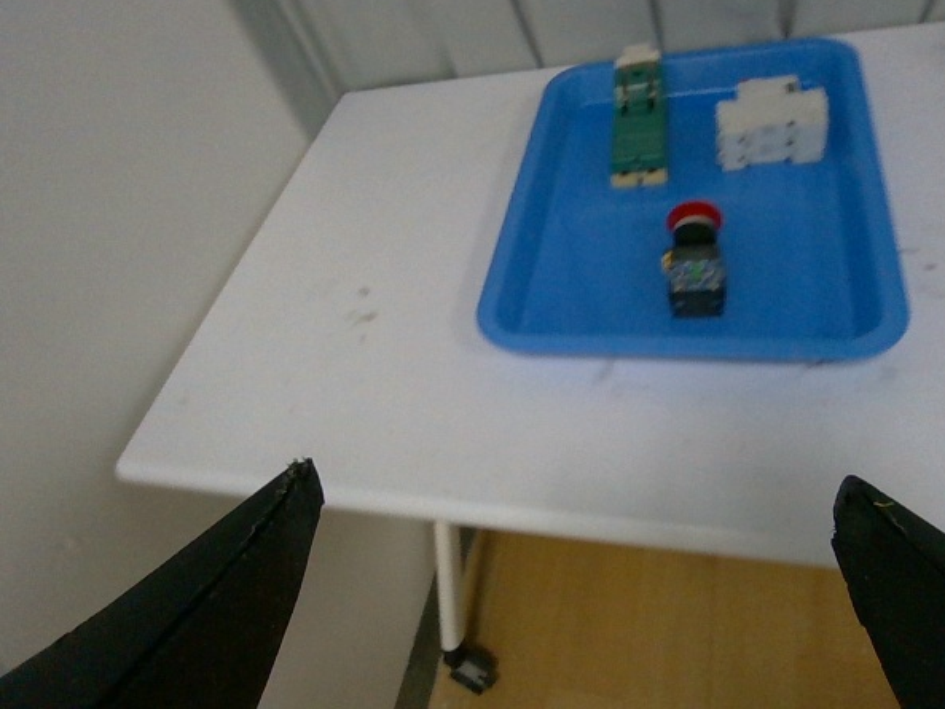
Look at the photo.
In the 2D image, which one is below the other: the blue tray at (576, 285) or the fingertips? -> The fingertips
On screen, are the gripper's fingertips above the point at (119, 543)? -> Yes
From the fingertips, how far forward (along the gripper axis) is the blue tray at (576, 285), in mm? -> Roughly 353 millimetres
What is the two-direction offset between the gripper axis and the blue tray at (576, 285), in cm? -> Right: 4.1 centimetres, then down: 13.6 centimetres
